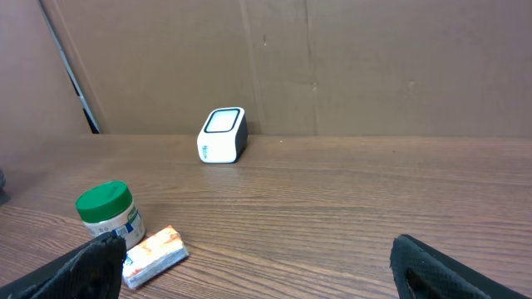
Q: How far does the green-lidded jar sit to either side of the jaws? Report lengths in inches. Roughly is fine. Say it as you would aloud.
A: left eight inches
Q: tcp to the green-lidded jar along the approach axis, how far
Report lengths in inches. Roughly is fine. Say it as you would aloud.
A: eight inches
